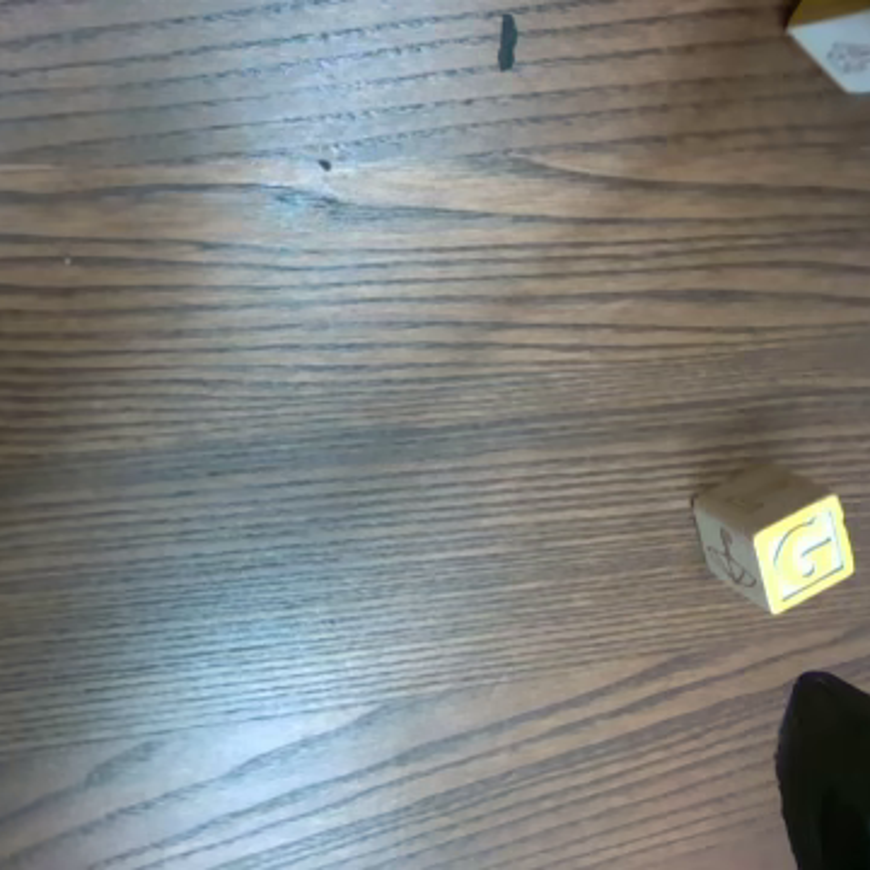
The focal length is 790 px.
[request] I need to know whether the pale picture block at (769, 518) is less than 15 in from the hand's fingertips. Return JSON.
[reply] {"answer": true}
